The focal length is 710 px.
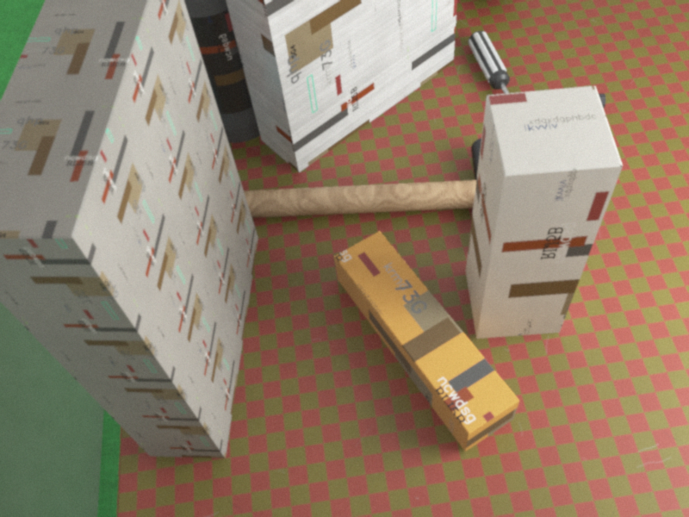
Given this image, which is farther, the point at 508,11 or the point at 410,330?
the point at 508,11

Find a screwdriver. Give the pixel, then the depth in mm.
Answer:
[489,61], 714 mm

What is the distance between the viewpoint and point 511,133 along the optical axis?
417mm

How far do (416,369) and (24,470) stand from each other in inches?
32.02

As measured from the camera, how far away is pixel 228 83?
2.110 feet

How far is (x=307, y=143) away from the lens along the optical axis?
2.165 ft

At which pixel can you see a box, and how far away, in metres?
(536, 207), 0.427 metres

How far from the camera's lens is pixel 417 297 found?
1.809ft

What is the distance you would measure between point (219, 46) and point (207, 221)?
0.657ft

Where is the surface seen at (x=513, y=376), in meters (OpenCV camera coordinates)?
(0.131, 0.091, 0.550)

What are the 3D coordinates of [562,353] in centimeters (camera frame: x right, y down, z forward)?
(17.1, 7.4, 55.8)

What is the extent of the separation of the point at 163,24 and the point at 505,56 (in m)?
0.449

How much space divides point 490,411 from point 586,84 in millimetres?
383

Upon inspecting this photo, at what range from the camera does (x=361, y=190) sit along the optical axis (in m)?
0.630

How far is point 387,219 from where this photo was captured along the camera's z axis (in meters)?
0.642

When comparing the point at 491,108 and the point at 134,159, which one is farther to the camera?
the point at 491,108

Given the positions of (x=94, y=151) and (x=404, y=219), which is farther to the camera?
(x=404, y=219)

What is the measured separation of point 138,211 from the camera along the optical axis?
1.184ft

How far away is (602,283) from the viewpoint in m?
0.589
